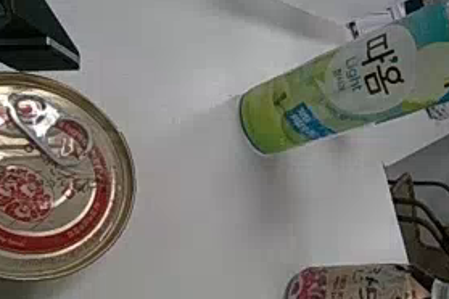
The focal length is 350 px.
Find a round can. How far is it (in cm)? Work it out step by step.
Pixel: (45, 182)
Endpoints: (41, 77), (44, 278)
Span in the image = √((44 - 41)² + (278 - 77)²) = 201 px
Real span ≈ 7.6 cm
Distance from the camera = focal length × real span / span in the image = 350 × 7.6 / 201 = 13.2 cm
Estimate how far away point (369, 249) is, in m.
0.407
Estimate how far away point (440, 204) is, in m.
3.799
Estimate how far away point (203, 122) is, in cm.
23.9
